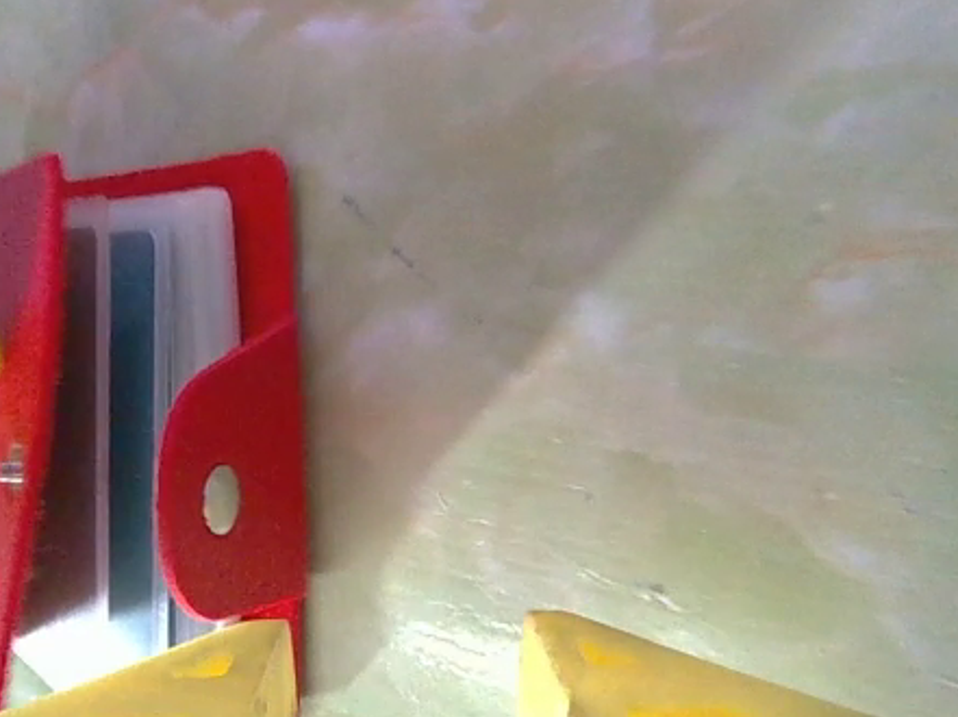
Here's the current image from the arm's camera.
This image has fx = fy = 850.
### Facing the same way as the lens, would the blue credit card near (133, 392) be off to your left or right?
left

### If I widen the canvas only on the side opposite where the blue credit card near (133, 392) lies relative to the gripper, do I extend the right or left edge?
right

